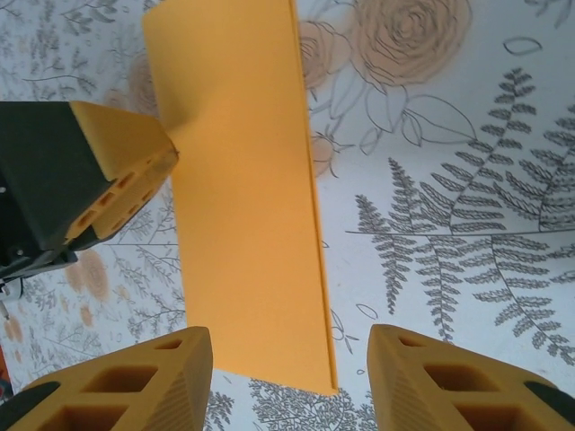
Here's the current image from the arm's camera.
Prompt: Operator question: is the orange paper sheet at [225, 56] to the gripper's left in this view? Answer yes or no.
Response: yes

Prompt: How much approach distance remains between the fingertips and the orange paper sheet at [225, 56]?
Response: 0.110 m

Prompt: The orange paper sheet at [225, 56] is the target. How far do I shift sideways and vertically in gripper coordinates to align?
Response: left 0.030 m; up 0.066 m

